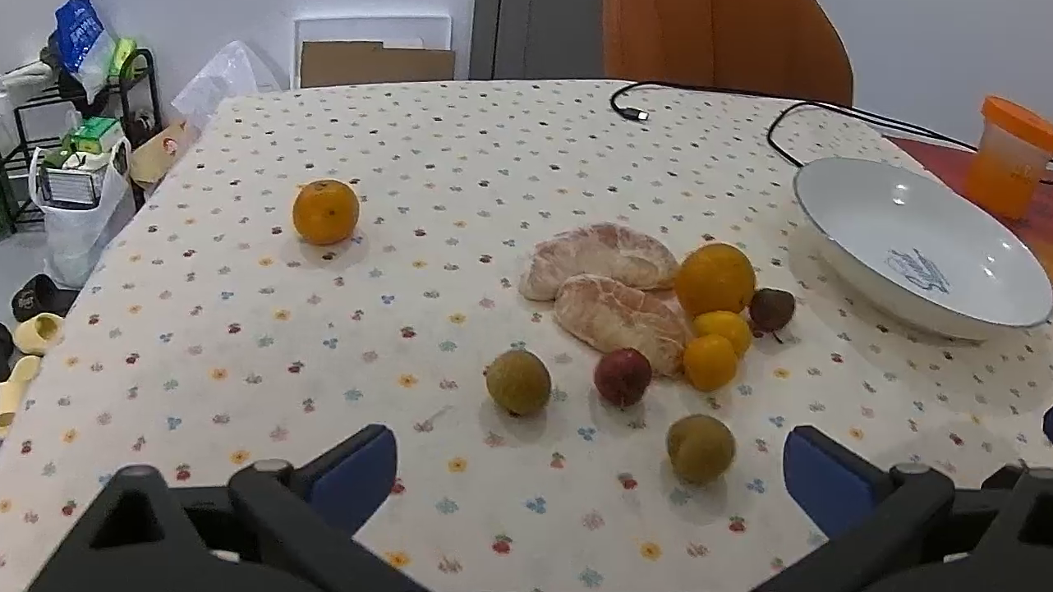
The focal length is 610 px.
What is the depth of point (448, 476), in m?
0.22
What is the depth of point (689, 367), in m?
0.27
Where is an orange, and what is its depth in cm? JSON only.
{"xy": [327, 207], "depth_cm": 31.3}
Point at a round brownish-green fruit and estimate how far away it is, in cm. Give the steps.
Pixel: (518, 381)
Edge pixels: (504, 353), (534, 413)
Size in pixels = sqrt((534 - 504)^2 + (413 - 353)^2) = 67 px
Physical size: about 2.8 cm
Distance = focal length * physical size / size in pixels = 610 * 2.8 / 67 = 25.5 cm
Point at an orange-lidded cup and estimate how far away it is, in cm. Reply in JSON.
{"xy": [1016, 147], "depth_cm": 49.9}
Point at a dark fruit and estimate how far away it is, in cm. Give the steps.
Pixel: (623, 374)
Edge pixels: (608, 400), (636, 350)
Size in pixels = sqrt((636 - 608)^2 + (400 - 350)^2) = 57 px
Physical size: about 2.5 cm
Distance = focal length * physical size / size in pixels = 610 * 2.5 / 57 = 26.8 cm
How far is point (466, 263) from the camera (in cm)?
33.2
